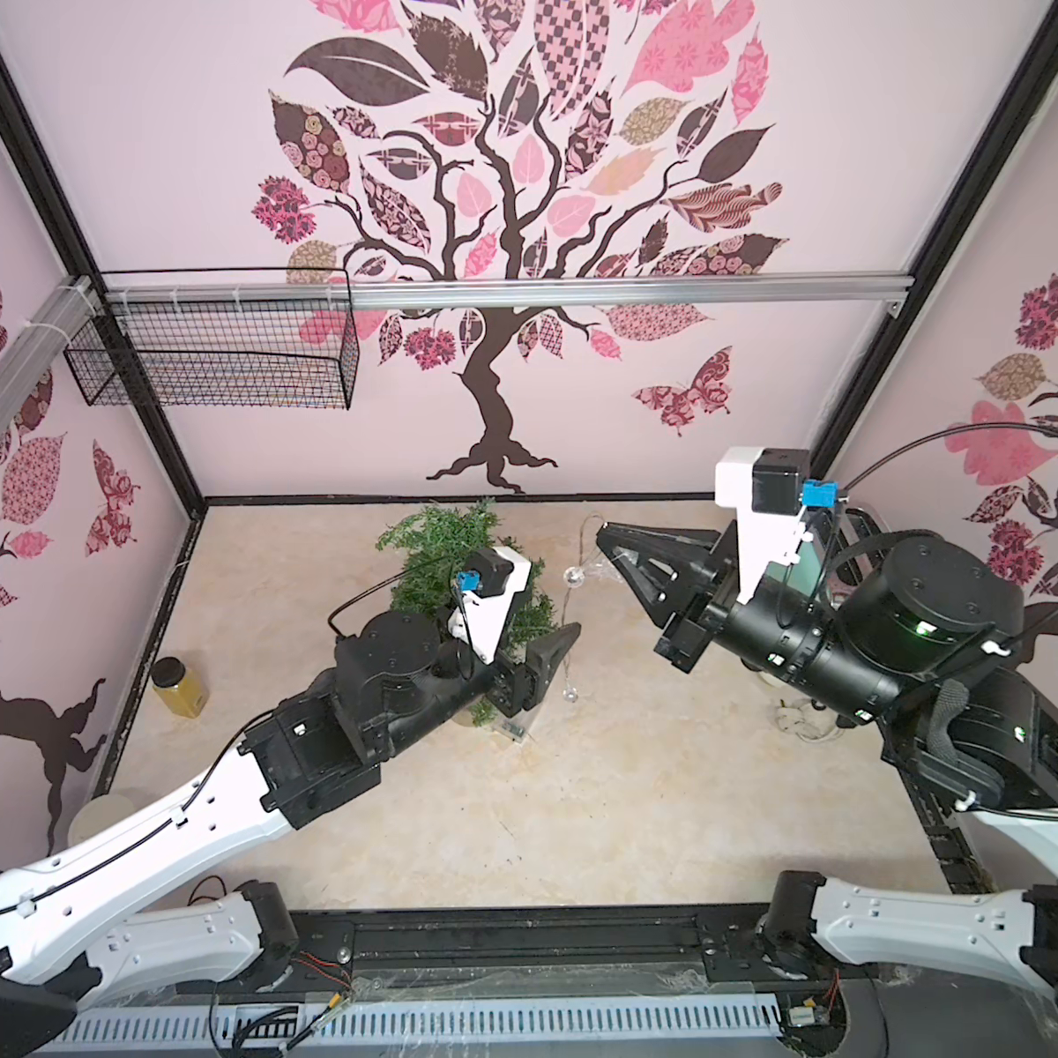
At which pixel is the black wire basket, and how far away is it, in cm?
(213, 339), 97.1 cm
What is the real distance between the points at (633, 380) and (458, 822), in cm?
76.4
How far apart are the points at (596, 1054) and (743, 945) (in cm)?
20.8
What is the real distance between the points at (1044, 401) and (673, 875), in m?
0.726
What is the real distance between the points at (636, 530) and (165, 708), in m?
0.782
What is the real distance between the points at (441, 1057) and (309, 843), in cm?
28.5
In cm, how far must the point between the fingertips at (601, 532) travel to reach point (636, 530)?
2.6
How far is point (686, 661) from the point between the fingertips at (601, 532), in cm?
10.9
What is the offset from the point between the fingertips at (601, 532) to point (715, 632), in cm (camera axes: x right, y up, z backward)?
5.5, -6.5, 7.2
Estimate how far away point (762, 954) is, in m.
0.743
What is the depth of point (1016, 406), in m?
0.797
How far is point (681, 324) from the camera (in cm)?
102.9
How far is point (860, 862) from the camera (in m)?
0.830
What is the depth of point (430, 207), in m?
0.875
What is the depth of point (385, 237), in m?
0.905
